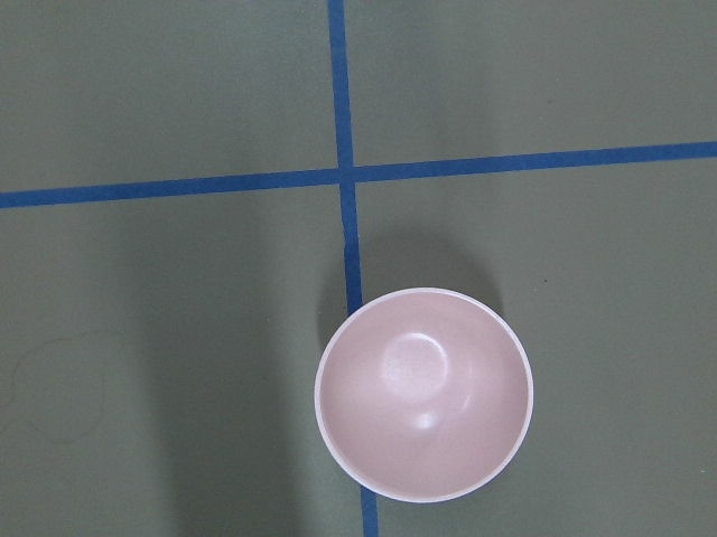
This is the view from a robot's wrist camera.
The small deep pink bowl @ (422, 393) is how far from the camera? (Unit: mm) 342 mm.
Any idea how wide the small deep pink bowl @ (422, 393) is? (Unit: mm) 124 mm.
